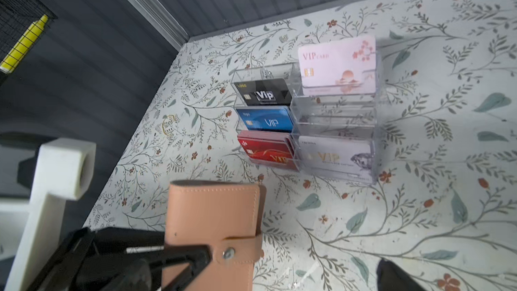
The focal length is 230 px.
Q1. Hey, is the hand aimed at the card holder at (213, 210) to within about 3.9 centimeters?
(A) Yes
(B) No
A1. B

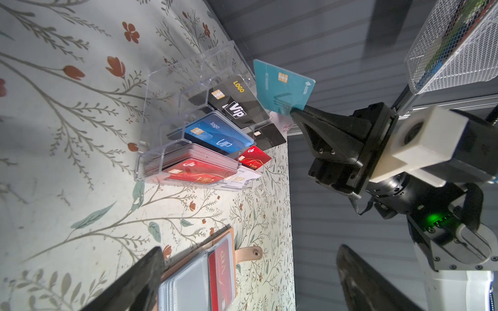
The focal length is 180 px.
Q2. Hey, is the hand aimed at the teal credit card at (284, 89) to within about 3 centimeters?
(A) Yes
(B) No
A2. B

